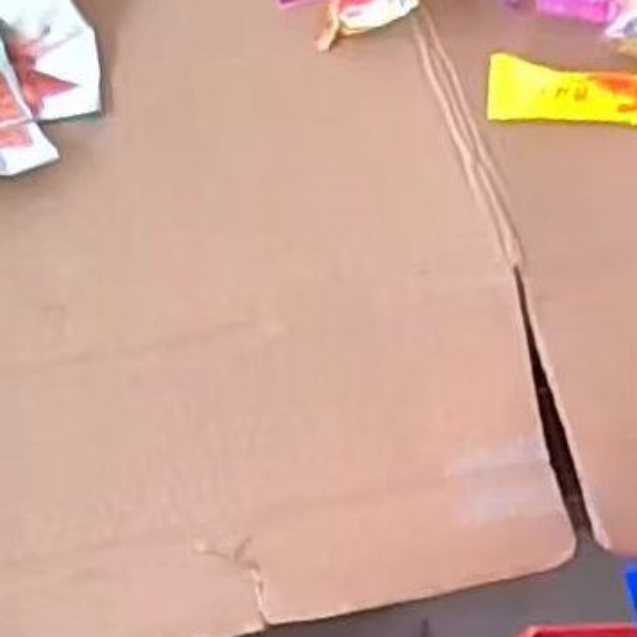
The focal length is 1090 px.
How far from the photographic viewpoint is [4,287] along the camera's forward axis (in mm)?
404

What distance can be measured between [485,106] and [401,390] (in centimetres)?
13.3

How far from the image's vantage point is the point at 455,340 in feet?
1.403

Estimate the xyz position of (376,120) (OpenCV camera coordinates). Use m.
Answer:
(0.024, -0.082, 0.463)

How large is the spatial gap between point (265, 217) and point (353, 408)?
8.3cm

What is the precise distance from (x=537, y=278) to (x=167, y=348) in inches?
5.85

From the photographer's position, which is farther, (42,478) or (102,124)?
(102,124)

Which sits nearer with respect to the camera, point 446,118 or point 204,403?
point 204,403

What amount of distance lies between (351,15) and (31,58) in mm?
137

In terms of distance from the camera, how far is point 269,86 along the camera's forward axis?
46.7 centimetres

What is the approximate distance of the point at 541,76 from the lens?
0.470m

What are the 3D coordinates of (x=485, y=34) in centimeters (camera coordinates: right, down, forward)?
(7.2, -12.4, 48.9)

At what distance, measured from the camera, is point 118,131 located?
0.446m

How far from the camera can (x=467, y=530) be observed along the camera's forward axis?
416 millimetres

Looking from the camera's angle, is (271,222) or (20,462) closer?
(20,462)

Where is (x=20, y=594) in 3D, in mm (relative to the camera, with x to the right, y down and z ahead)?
(-107, 100, 384)

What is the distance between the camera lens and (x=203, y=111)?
457 millimetres

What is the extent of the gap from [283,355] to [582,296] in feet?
0.399

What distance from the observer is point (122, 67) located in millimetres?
463

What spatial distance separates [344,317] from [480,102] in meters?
0.120

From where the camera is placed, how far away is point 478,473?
0.421 metres
